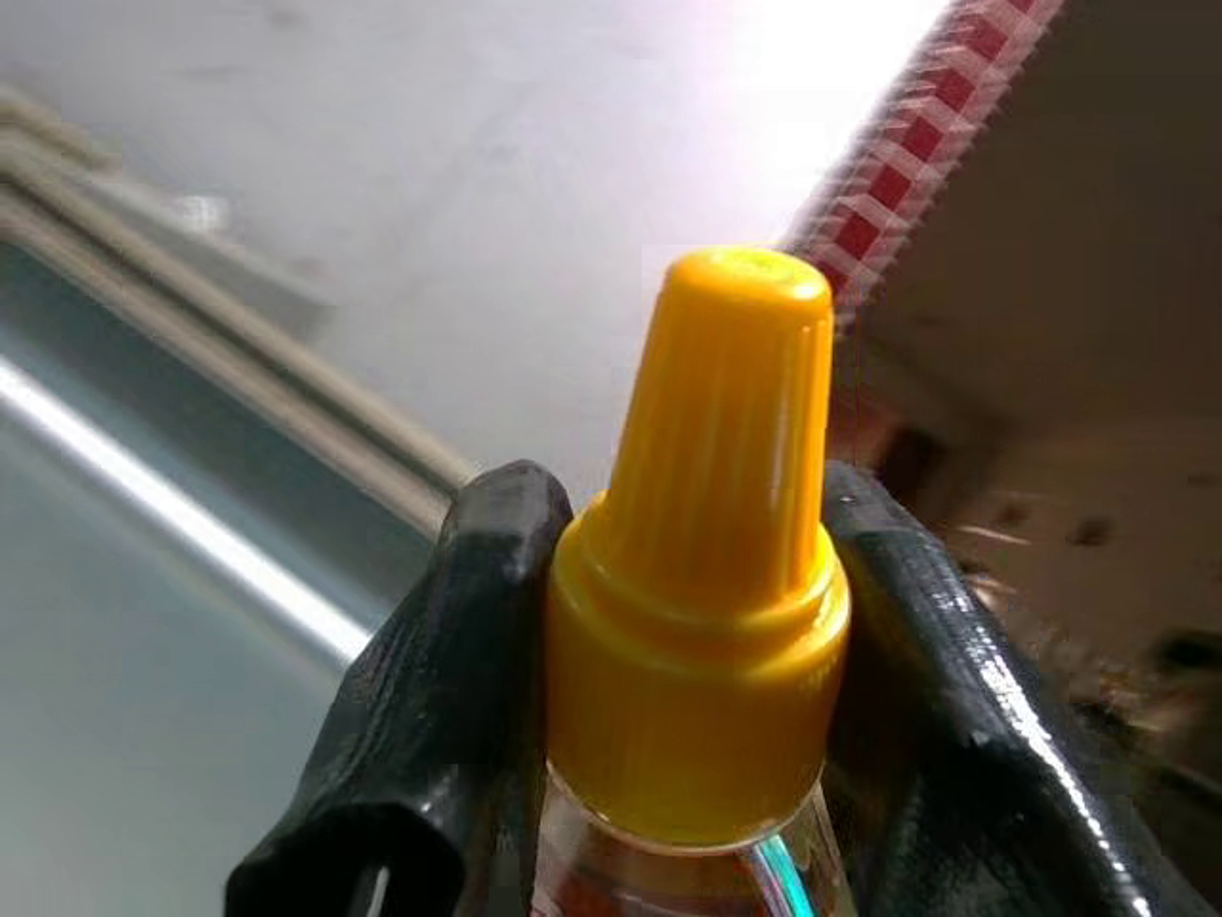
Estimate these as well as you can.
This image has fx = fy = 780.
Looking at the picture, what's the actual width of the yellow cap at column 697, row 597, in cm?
2.4 centimeters
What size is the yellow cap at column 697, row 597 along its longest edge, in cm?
5.3 centimeters
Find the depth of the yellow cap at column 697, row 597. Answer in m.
0.063 meters
